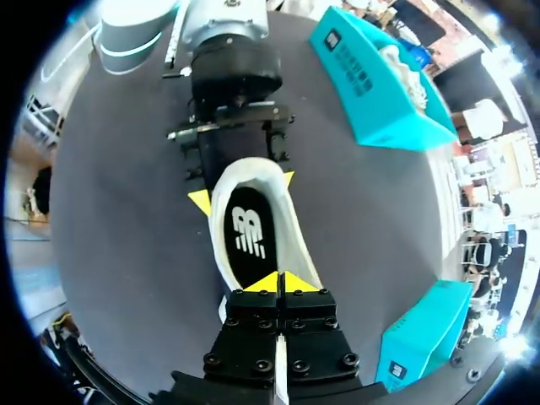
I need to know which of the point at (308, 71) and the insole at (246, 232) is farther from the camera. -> the point at (308, 71)
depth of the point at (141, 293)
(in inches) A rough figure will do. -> 7 inches
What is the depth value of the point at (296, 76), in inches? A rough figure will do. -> 11 inches
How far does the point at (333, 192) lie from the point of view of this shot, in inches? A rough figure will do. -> 11 inches
